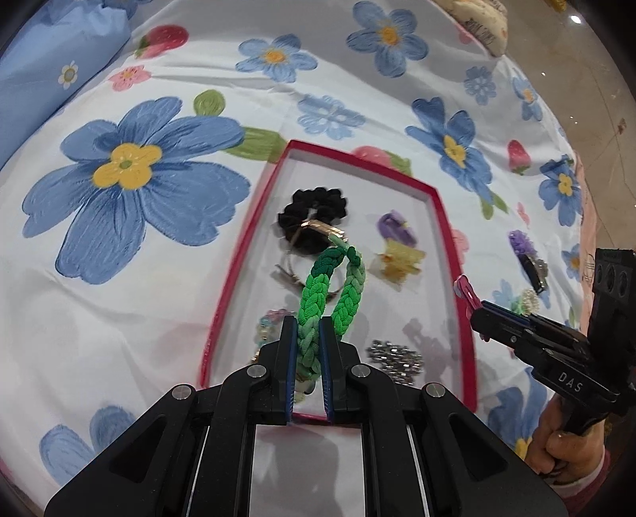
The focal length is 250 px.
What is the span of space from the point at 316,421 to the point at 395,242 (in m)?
0.168

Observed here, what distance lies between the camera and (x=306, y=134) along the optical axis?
33.0 centimetres

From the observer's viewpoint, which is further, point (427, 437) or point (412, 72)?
point (412, 72)

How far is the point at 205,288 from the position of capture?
0.173m

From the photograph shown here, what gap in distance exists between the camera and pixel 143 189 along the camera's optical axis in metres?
0.195

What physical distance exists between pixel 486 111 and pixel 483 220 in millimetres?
345

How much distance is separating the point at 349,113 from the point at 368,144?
73 millimetres

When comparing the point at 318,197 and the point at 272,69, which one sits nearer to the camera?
the point at 318,197

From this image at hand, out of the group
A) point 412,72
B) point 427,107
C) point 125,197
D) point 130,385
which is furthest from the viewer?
point 427,107

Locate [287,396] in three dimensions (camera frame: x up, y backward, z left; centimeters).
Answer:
(-4.4, -7.2, 0.6)

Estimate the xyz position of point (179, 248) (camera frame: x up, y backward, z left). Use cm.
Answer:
(1.1, -18.0, 10.3)

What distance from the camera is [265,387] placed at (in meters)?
0.074

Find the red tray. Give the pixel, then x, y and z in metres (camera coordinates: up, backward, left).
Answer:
(443, 223), at (0.048, -0.272, -0.172)

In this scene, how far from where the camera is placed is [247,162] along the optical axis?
0.253 m

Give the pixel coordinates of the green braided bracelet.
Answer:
[318,294]

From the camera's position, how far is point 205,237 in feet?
0.638

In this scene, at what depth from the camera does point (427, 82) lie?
0.376m

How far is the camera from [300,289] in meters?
0.200

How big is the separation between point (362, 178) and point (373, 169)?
0.065ft
